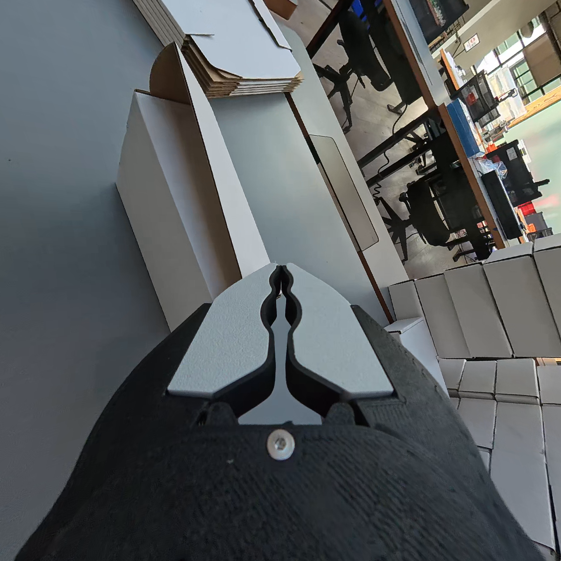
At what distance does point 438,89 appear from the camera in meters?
1.47

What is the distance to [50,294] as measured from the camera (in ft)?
0.57

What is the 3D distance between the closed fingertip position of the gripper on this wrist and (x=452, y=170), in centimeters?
170.4

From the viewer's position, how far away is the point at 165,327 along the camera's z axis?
8.50 inches

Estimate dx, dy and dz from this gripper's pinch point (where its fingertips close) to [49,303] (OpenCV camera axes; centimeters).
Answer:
(-16.9, 2.5, 2.7)

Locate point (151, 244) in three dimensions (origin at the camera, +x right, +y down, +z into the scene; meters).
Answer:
(-0.106, -0.030, 0.193)

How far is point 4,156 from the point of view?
17.8cm

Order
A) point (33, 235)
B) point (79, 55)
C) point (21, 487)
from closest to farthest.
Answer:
1. point (21, 487)
2. point (33, 235)
3. point (79, 55)

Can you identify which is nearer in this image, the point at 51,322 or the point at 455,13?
the point at 51,322

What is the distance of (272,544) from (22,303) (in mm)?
219

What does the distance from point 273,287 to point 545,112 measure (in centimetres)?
791.8

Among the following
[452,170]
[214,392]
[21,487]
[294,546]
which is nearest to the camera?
[294,546]

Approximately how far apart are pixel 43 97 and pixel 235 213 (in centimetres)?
22.1

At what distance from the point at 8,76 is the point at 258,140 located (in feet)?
0.86

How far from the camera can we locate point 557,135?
188.69 inches

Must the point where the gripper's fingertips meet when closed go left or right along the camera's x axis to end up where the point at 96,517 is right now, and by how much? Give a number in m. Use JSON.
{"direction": "left", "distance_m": 0.032}

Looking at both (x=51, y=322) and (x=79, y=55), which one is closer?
(x=51, y=322)

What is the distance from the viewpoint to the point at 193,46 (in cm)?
28.8

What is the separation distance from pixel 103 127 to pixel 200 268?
0.675ft

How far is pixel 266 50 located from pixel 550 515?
710 millimetres

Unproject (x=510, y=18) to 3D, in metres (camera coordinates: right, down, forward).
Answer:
(4.660, -5.305, 4.767)

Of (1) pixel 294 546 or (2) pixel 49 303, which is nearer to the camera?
(1) pixel 294 546

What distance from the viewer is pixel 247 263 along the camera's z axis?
13.9 cm

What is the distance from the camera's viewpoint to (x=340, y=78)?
6.722 feet

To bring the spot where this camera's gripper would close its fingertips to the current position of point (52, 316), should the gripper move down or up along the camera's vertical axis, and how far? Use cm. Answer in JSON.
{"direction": "down", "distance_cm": 3.4}

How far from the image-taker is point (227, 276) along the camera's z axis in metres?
0.15

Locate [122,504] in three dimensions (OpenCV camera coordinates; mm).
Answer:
(-28, 40, 42)
